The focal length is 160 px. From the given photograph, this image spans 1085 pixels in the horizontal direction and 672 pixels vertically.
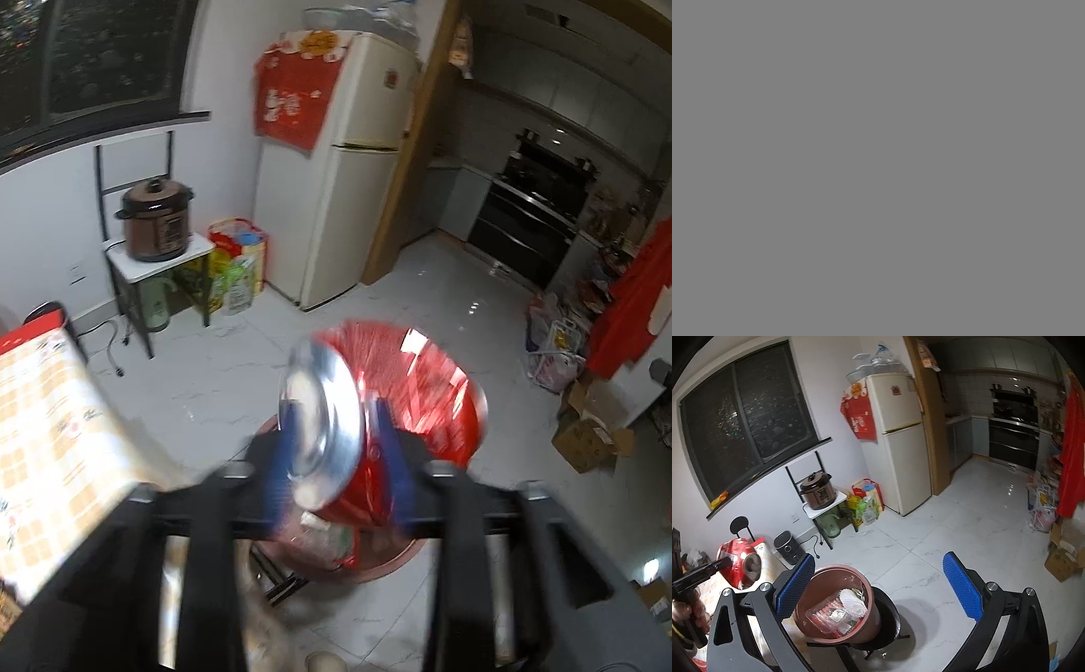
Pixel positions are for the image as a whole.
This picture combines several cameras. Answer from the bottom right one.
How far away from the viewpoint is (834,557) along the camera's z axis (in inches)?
55.70

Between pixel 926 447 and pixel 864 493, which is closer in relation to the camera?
pixel 926 447

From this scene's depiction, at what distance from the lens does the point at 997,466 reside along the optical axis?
2.002m

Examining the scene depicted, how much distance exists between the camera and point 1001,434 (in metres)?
1.721

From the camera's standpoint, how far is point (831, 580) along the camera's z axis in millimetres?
486

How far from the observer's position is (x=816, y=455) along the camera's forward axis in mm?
1457

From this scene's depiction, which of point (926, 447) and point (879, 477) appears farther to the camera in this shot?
point (879, 477)

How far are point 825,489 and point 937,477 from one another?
117.7cm

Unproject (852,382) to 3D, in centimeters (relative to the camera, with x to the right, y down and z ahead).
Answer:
(-22.6, -114.9, 110.1)

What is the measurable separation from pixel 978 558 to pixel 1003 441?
2021 mm

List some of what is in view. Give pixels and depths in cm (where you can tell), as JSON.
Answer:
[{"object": "pressure cooker", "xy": [818, 491], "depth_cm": 121.2}, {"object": "bin", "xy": [837, 605], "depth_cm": 46.9}, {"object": "black chair", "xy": [740, 527]}, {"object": "fridge", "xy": [897, 444], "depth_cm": 123.4}, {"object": "small appliance", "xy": [788, 548], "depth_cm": 132.7}, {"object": "can", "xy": [738, 563]}]

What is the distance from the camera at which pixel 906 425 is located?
3.990ft

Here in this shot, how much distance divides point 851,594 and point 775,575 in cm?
31.5

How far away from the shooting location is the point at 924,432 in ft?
4.440

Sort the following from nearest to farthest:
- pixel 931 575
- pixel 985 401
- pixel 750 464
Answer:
pixel 931 575
pixel 750 464
pixel 985 401

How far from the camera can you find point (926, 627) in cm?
74.9

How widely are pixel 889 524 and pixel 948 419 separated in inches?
58.42

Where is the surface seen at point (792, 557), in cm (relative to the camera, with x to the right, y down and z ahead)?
(-85.1, 49.8, 137.1)
